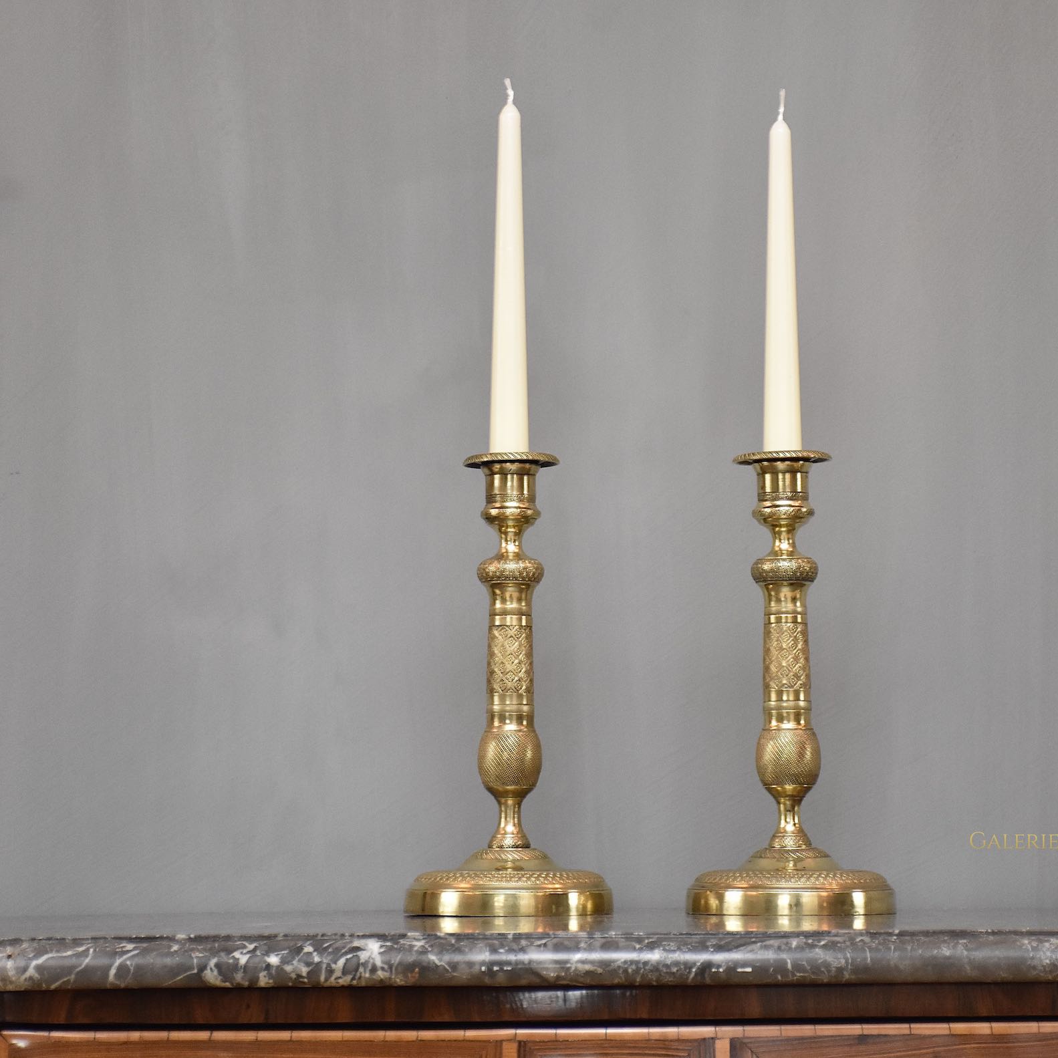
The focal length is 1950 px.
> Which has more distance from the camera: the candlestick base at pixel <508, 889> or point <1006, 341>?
point <1006, 341>
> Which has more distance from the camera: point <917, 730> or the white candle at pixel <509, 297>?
point <917, 730>
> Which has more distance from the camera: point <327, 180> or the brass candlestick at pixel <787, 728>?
point <327, 180>
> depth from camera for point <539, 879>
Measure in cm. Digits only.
110.8
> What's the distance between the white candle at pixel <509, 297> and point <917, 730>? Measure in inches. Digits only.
16.9
